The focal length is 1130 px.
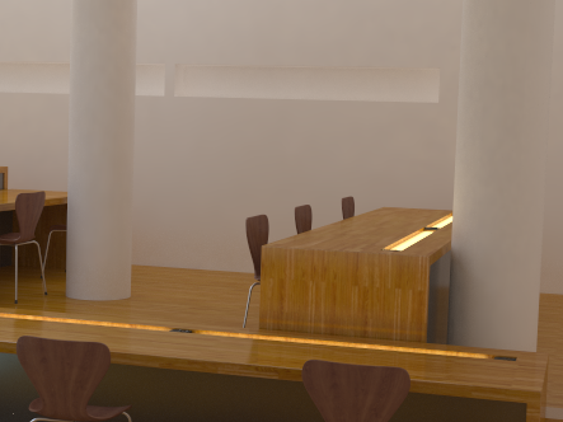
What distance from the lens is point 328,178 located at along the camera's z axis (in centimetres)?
875

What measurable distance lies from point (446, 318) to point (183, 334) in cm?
156

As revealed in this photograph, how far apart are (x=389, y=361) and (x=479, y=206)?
3.68 feet

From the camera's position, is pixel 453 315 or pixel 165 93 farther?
pixel 165 93

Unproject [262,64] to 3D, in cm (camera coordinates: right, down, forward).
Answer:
(-15, -115, 884)

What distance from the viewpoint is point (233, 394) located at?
513cm

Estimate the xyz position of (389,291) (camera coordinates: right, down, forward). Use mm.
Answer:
(475, 356, 4969)

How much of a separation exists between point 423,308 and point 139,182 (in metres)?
4.64

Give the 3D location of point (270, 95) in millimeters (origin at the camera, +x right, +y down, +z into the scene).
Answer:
(-93, -923, 9062)

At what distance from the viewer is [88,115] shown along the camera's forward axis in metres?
7.19

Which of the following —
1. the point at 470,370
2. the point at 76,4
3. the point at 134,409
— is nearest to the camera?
the point at 470,370

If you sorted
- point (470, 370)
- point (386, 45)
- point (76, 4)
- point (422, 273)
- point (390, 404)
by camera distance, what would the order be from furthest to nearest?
1. point (386, 45)
2. point (76, 4)
3. point (422, 273)
4. point (470, 370)
5. point (390, 404)

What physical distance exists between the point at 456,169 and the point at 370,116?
3.27 metres

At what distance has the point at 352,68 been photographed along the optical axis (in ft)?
29.0

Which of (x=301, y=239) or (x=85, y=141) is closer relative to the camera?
(x=301, y=239)

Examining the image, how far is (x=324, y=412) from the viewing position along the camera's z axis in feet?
13.2

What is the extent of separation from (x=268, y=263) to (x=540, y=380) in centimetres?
141

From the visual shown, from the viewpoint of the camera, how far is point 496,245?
526 centimetres

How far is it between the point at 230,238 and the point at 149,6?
1.97 meters

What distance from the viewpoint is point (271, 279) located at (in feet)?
16.8

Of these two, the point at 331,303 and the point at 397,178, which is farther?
the point at 397,178

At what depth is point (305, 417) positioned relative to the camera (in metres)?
5.05

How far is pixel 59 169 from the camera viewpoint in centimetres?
935
